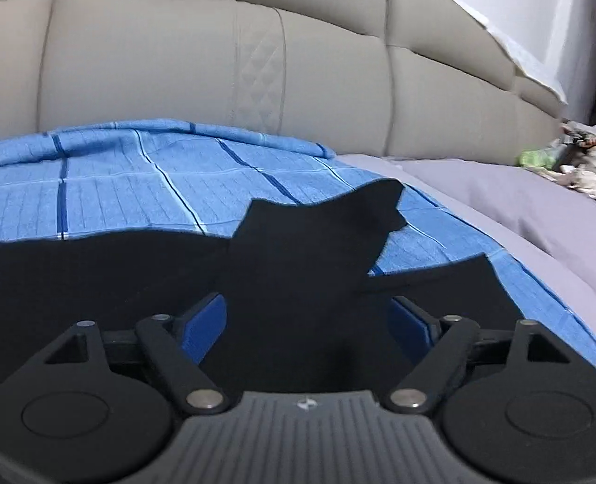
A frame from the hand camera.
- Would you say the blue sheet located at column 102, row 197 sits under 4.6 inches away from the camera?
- No
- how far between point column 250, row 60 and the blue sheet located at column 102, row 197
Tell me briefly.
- About 13.2 inches, straight-line.
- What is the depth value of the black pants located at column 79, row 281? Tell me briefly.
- Roughly 6.1 inches.
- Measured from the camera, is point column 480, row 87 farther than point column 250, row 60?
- Yes
